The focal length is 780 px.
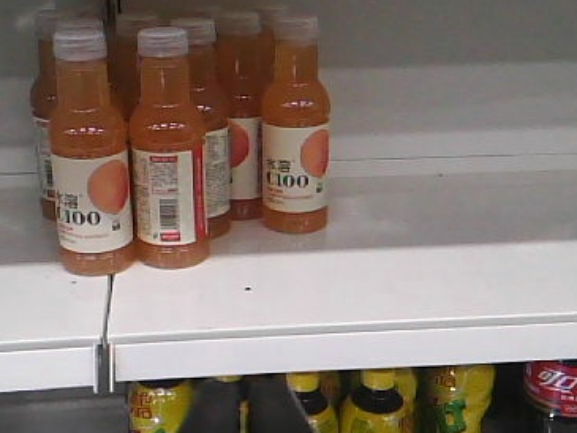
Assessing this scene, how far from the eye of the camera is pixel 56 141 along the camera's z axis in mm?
616

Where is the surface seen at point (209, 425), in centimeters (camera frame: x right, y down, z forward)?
(-1.0, 2.6, 9.7)

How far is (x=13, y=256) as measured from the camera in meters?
0.68

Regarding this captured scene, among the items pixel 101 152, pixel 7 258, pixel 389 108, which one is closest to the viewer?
pixel 101 152

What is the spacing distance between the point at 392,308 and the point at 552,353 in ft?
0.41

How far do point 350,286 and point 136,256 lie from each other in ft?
0.61

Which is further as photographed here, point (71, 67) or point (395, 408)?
point (395, 408)

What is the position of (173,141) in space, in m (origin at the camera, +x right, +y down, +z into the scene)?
(-0.093, -0.060, 0.626)

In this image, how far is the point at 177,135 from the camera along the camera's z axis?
627 mm

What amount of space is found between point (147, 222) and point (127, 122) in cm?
8.4

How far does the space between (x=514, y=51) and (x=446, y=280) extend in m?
0.34

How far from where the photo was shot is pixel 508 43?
2.870ft

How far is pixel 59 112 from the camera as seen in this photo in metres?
0.61

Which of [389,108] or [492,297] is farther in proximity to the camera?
[389,108]

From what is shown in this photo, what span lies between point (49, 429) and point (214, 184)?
1.391 ft

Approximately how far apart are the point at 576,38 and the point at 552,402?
0.39 m

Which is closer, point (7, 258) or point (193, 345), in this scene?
point (193, 345)

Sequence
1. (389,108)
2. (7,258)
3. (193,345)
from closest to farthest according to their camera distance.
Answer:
(193,345) → (7,258) → (389,108)

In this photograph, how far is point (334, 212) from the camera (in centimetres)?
79.5

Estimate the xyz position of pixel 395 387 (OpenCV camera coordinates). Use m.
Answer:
(0.096, 0.155, 0.704)

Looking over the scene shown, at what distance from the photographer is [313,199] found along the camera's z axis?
73.5cm

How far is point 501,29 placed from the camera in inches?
34.15

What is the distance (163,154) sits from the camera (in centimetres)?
62.5
